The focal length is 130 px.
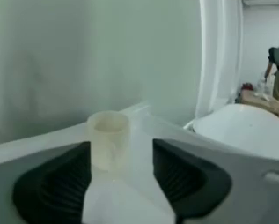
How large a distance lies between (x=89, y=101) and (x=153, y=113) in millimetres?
370

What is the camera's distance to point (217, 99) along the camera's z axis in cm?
199.7

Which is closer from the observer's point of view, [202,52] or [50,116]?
[50,116]

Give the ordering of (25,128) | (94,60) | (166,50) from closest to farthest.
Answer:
1. (25,128)
2. (94,60)
3. (166,50)

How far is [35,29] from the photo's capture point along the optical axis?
225 millimetres

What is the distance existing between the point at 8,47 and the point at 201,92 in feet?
3.929

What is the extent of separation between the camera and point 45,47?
0.261m

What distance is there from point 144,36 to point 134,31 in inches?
2.35

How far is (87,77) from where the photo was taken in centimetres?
38.4

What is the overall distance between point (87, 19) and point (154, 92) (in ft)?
1.470

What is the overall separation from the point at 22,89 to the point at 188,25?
36.81 inches

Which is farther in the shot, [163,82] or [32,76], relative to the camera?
[163,82]

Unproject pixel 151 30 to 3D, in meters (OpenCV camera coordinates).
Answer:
(0.067, -0.355, 0.519)

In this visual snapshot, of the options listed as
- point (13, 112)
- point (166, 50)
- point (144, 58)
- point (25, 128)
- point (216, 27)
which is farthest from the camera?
point (216, 27)

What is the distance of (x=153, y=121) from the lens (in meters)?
0.416

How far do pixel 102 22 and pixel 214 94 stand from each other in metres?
1.161

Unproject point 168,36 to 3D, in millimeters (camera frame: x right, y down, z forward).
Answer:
(164, -379, 616)

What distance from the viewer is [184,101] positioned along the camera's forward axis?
3.082ft

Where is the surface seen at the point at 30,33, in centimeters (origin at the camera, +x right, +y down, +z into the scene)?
(-27.0, -18.2, 22.0)

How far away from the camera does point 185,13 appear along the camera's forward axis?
68.7 centimetres

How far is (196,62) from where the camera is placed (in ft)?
3.103

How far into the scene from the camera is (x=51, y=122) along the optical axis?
348 mm

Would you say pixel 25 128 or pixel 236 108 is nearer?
pixel 25 128
